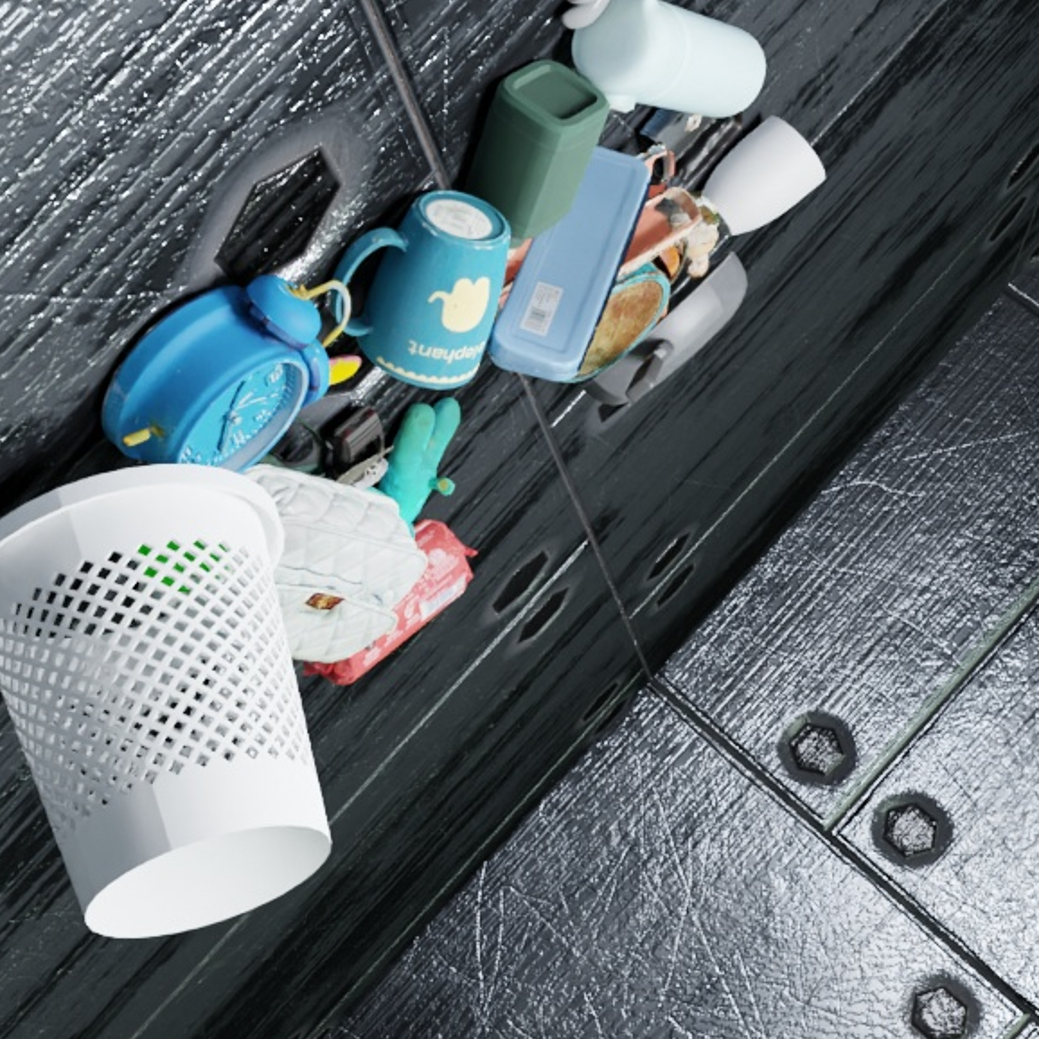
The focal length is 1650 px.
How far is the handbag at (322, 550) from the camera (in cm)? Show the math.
Endpoints: (272, 465), (327, 662)
True size ≈ 14.2 cm
Apparent size = √((327 − 272)² + (662 − 465)²) = 205 px
Distance = focal length × true size / apparent size = 1650 × 14.2 / 205 = 114.3 cm
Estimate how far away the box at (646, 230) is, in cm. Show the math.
Endpoints: (504, 291), (678, 161)
True size ≈ 15.7 cm
Apparent size = √((678 − 504)² + (291 − 161)²) = 217 px
Distance = focal length × true size / apparent size = 1650 × 15.7 / 217 = 119.4 cm
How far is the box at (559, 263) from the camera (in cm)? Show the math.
Endpoints: (617, 151), (525, 374)
True size ≈ 16.4 cm
Apparent size = √((617 − 525)² + (374 − 151)²) = 241 px
Distance = focal length × true size / apparent size = 1650 × 16.4 / 241 = 112.3 cm
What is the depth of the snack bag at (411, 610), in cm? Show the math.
Endpoints: (455, 533), (334, 684)
True size ≈ 16.5 cm
Apparent size = √((455 − 334)² + (684 − 533)²) = 193 px
Distance = focal length × true size / apparent size = 1650 × 16.5 / 193 = 141.1 cm
